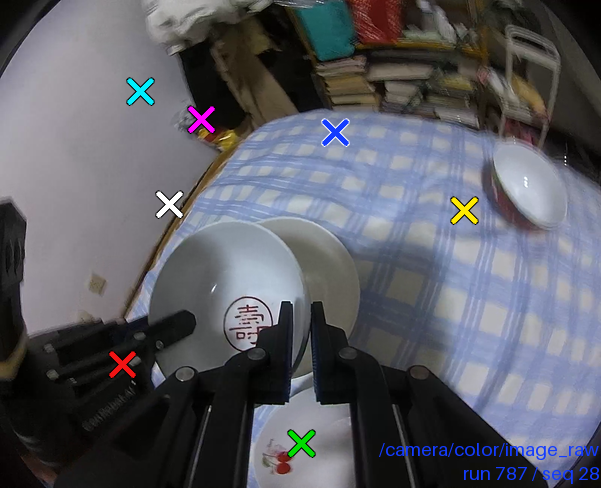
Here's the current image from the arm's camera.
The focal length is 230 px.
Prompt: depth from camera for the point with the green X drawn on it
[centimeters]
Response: 16.0 cm

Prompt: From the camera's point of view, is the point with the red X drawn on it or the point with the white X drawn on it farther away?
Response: the point with the white X drawn on it

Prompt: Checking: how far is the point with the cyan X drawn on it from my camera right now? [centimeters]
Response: 66.5 cm

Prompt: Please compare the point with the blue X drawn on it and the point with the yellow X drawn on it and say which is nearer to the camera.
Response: the point with the yellow X drawn on it

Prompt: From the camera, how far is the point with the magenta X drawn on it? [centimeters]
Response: 83.5 cm

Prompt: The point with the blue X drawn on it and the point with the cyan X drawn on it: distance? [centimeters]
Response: 98.4 cm

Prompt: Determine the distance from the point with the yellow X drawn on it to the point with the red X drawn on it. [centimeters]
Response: 30.4 cm

